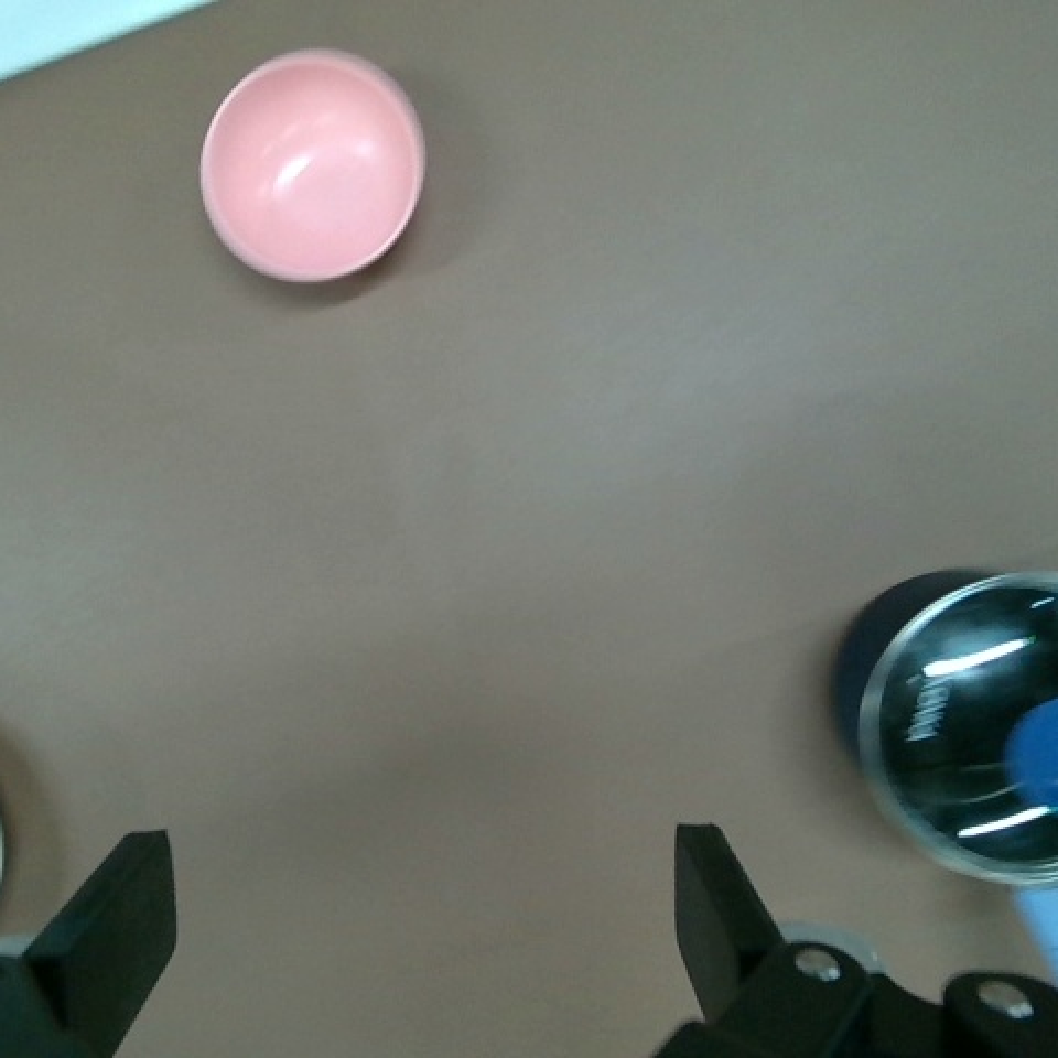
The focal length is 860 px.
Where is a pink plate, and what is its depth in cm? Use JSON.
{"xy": [311, 153], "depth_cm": 55.8}
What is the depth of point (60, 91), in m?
0.578
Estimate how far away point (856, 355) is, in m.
0.538
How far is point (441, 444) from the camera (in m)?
0.567
